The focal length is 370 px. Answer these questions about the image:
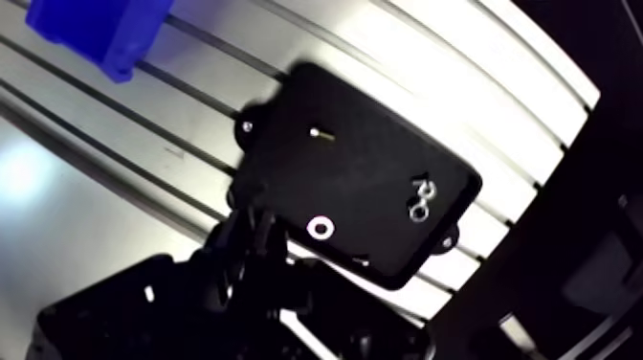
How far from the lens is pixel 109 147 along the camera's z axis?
0.33 meters

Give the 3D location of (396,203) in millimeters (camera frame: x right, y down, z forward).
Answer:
(74, 13, 341)

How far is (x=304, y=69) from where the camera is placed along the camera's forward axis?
0.958 ft

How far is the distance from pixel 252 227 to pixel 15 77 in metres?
0.38

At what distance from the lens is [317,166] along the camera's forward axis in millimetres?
329

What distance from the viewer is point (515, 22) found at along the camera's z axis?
0.27 m

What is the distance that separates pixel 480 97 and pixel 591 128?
1.04 metres

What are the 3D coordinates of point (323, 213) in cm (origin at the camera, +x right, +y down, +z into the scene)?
(0.6, 2.3, 34.8)

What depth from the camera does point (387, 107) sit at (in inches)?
12.14

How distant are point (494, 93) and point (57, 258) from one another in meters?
0.53

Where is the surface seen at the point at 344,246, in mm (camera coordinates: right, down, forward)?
(27, 56, 361)

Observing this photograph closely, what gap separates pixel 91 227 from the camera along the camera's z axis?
1.169ft

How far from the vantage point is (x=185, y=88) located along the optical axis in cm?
31.2

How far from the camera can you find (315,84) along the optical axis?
11.83 inches

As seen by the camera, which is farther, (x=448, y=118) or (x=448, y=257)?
(x=448, y=257)

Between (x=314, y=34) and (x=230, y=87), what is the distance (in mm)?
86

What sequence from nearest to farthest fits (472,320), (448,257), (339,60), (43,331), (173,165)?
(43,331) < (339,60) < (173,165) < (448,257) < (472,320)

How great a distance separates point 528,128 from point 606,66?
117.6 centimetres

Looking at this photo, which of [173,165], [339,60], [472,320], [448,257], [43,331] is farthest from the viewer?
[472,320]

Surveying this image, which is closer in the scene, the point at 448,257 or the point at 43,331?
the point at 43,331

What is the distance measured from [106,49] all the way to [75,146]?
122 millimetres

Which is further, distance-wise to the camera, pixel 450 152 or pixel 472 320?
pixel 472 320

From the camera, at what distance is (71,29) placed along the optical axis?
0.860 feet
